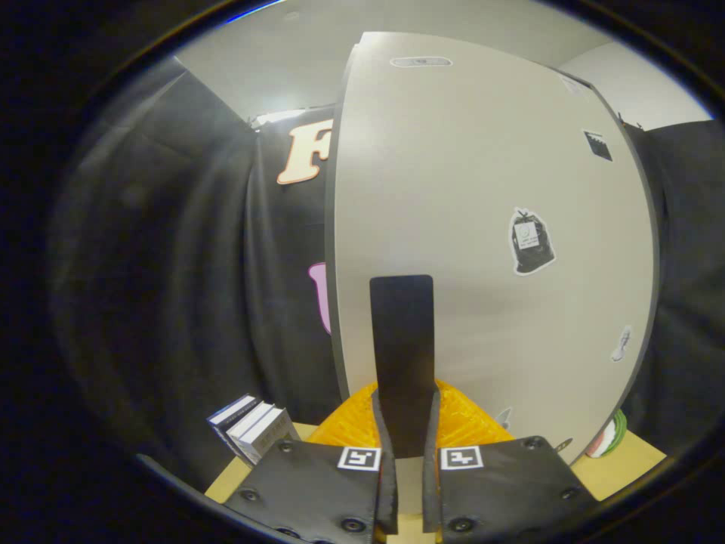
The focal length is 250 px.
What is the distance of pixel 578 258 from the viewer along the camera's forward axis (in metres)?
0.142

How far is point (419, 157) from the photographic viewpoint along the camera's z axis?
0.157 metres

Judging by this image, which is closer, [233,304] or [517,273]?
[517,273]

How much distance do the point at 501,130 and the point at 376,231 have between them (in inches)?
5.75

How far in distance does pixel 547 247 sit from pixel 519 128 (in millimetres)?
124

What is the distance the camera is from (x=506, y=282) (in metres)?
0.150

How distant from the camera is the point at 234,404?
1.296 ft

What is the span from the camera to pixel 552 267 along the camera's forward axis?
145mm

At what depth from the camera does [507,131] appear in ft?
0.485

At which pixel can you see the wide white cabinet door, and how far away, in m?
(483, 227), 0.151 m

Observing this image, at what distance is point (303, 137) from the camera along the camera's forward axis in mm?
831

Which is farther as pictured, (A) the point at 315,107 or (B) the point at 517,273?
(A) the point at 315,107

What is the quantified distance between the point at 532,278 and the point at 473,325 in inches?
2.35

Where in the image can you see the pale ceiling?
[287,68]

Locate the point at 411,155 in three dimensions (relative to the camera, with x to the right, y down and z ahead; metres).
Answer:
(0.031, -0.097, 0.158)

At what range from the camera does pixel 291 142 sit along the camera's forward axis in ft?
2.726

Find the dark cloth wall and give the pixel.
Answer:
(174, 264)

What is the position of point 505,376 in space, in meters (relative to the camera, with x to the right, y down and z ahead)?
(0.106, 0.093, 0.151)

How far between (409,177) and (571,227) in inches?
5.38

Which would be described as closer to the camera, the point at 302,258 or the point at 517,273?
the point at 517,273
